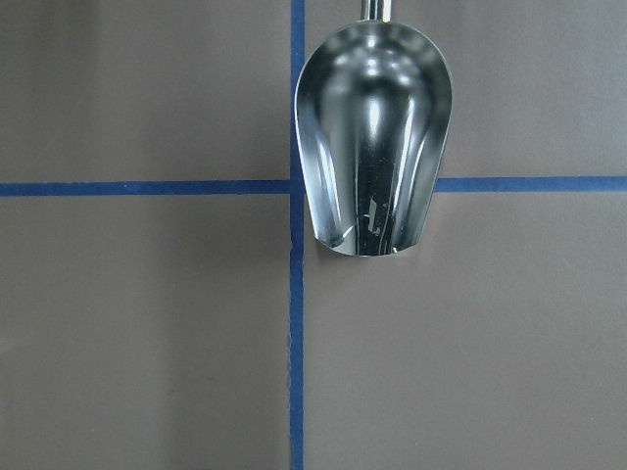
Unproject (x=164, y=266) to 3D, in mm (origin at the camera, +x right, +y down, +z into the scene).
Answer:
(-111, 24, 333)

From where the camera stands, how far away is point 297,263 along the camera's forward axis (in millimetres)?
326

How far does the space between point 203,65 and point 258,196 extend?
0.104m

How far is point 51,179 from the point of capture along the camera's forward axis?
33.9cm

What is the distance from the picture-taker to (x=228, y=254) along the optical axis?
0.329m

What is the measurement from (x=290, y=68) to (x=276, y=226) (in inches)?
4.50

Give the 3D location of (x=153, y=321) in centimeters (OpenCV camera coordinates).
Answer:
(-11.9, 6.5, 33.4)

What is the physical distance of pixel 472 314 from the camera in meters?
0.316

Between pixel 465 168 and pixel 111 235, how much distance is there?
0.261 metres

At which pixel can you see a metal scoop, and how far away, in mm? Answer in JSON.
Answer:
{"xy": [375, 147], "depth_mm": 292}

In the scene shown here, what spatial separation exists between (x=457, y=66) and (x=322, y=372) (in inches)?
9.30

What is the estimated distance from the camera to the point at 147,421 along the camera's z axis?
1.098 feet

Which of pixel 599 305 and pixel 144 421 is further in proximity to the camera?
pixel 144 421

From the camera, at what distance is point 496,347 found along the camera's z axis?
31.5 centimetres

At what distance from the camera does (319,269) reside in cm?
32.4

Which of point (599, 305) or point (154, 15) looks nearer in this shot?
point (599, 305)

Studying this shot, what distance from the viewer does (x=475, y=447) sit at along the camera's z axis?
317mm
